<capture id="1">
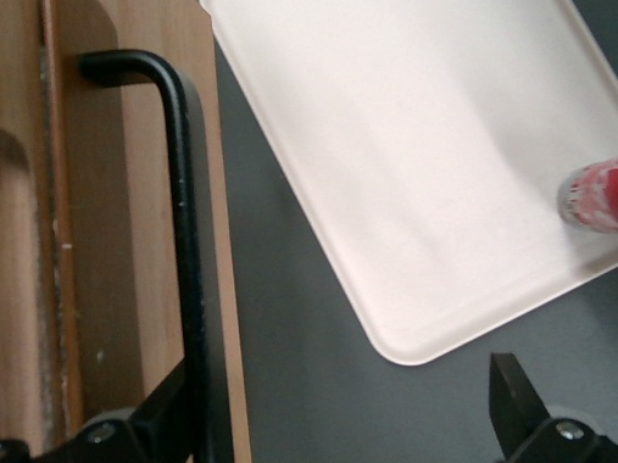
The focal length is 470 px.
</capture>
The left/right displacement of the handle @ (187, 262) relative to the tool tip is 1.6 inches to the left.
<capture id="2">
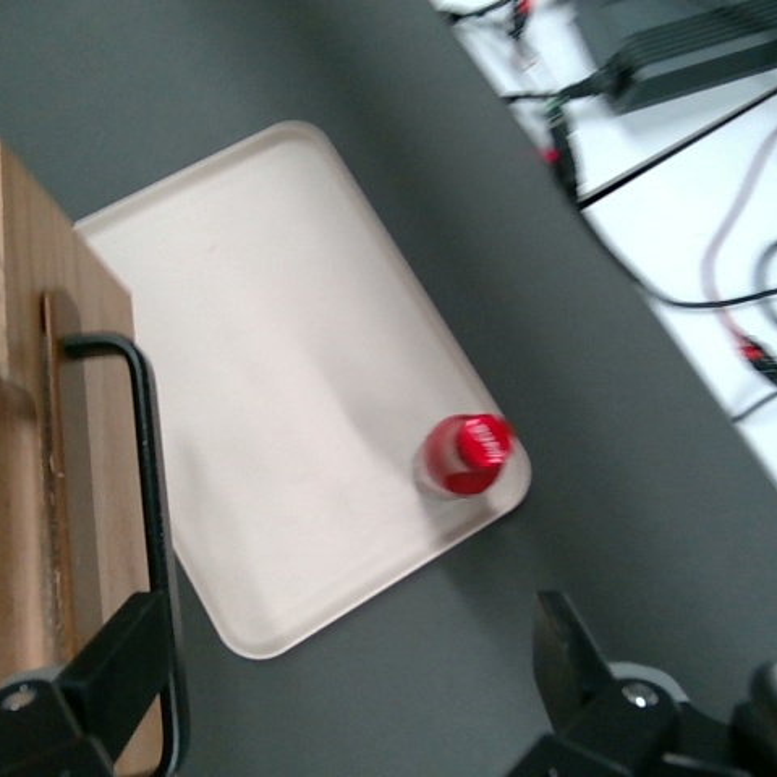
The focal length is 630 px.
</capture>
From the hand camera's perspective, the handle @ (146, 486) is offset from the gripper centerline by 0.5 inches up.
